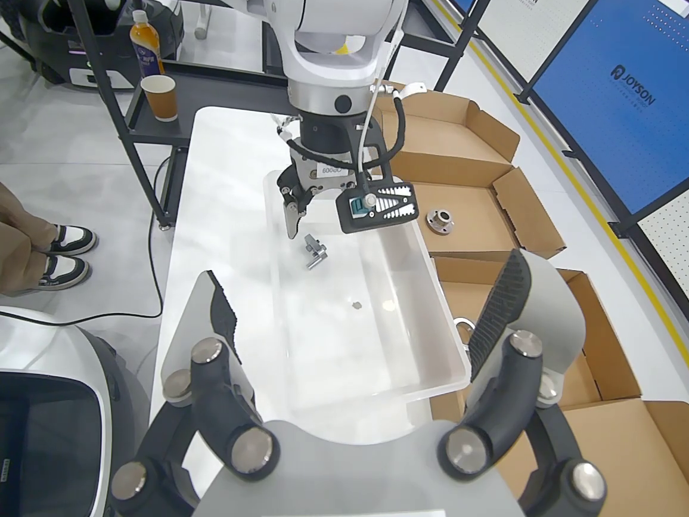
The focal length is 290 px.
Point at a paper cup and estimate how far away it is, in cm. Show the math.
Pixel: (160, 87)
Edges: (157, 75), (160, 120)
Apparent size = sqrt((160 - 157)^2 + (120 - 75)^2) = 45 px
True size ≈ 10.7 cm
Distance = focal length * true size / apparent size = 290 * 10.7 / 45 = 69.0 cm
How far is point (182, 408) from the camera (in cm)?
7.4
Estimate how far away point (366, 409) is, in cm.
32.4
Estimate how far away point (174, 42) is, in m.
1.241
